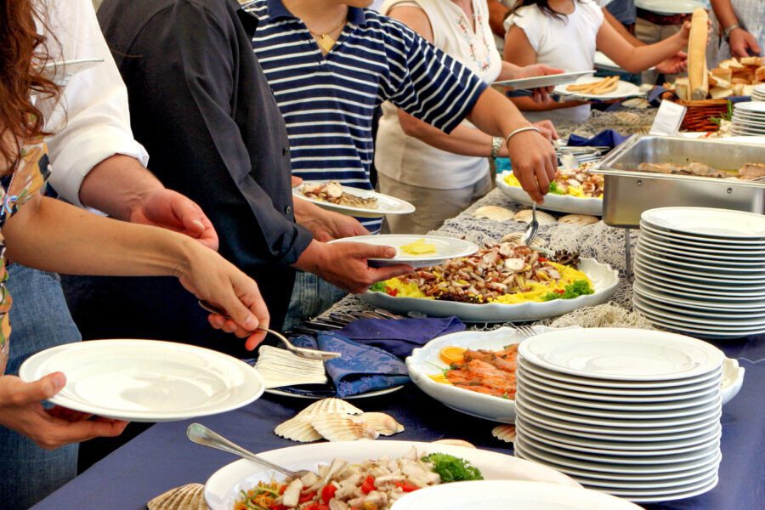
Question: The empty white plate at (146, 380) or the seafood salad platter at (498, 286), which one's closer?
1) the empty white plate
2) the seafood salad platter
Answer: 1)

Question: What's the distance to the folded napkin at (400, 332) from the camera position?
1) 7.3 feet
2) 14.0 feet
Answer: 1)

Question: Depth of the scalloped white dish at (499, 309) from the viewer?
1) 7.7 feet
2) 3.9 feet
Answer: 1)

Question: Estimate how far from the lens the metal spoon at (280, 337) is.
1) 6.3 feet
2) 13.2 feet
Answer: 1)

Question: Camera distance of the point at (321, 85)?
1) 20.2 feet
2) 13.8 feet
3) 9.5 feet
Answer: 3)

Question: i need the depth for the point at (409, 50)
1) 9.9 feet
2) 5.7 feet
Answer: 1)

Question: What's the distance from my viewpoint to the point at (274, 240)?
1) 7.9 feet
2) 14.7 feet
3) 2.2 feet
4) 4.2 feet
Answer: 1)

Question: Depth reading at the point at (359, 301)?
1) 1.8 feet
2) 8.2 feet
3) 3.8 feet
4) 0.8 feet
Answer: 2)

